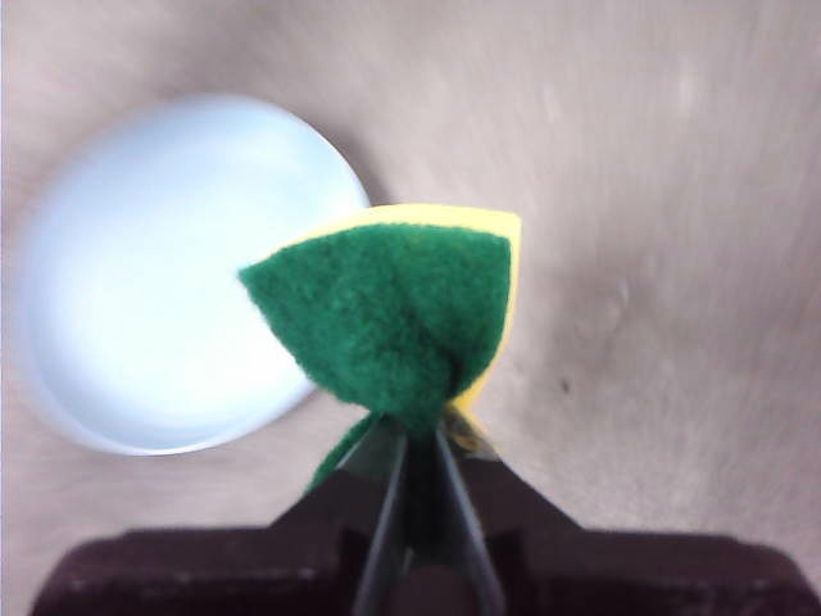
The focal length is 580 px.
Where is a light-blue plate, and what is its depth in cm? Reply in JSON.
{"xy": [149, 352], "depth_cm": 31.6}
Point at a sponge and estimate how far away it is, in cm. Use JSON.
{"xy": [389, 302], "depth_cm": 12.7}
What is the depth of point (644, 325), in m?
0.29
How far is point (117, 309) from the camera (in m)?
0.33
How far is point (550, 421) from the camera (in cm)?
28.0
